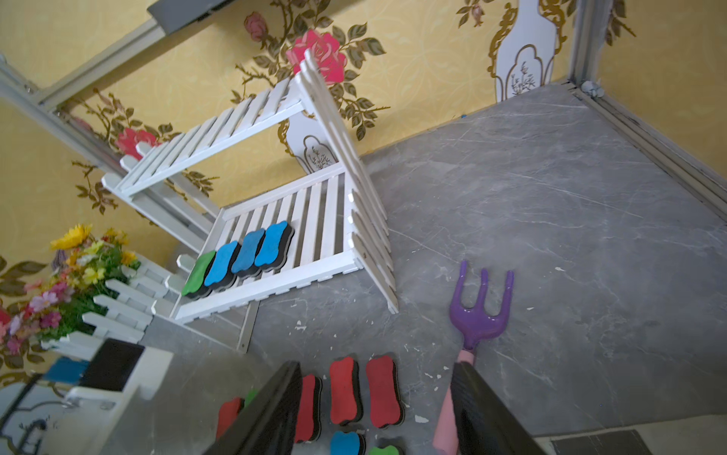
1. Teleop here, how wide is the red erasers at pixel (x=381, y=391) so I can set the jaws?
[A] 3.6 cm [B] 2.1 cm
[A]
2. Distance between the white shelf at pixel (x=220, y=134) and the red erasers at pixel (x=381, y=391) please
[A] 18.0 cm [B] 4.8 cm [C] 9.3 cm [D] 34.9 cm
[D]
